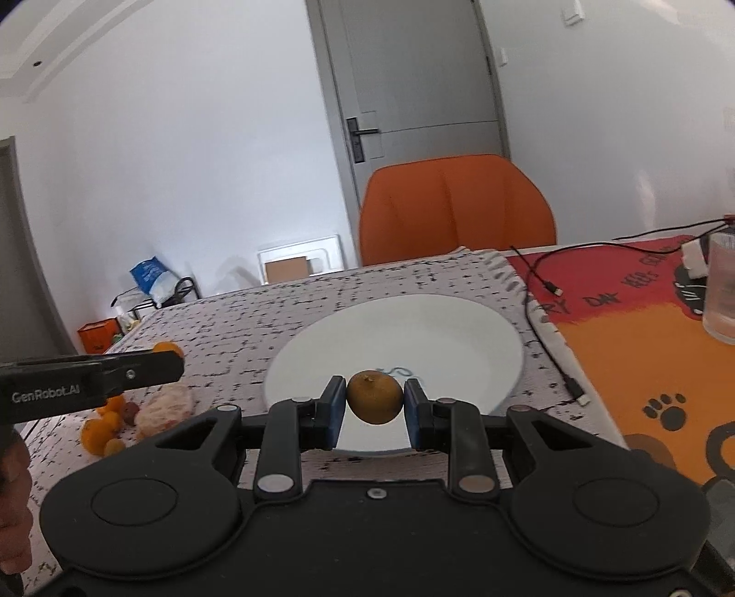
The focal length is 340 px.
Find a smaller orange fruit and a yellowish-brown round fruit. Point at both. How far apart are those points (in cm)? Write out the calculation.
Smaller orange fruit: pixel (95, 434), depth ≈ 23.3 cm
Yellowish-brown round fruit: pixel (373, 392), depth ≈ 11.7 cm
Gap in the image plane ≈ 29.2 cm
Depth gap = 23.3 - 11.7 = 11.6 cm
Distance = √(gap in the image plane² + depth gap²) = √(29.2² + 11.6²) = 31.4 cm
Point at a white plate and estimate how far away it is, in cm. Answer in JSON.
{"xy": [460, 347], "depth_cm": 29.8}
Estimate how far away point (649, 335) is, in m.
0.272
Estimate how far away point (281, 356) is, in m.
0.297
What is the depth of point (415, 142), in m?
1.587
